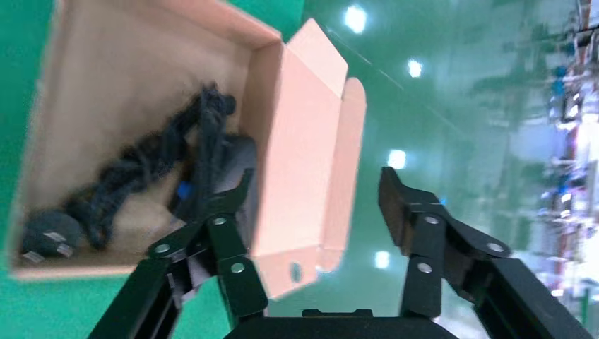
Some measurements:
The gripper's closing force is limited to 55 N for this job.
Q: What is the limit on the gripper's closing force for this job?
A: 55 N
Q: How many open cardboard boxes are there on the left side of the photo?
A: One
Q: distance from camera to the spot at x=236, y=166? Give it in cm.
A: 32.8 cm from the camera.
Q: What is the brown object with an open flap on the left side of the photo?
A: A cardboard box
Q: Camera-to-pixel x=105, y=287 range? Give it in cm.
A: Roughly 25.7 cm.
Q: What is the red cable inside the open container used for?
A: The cable is black, not red.
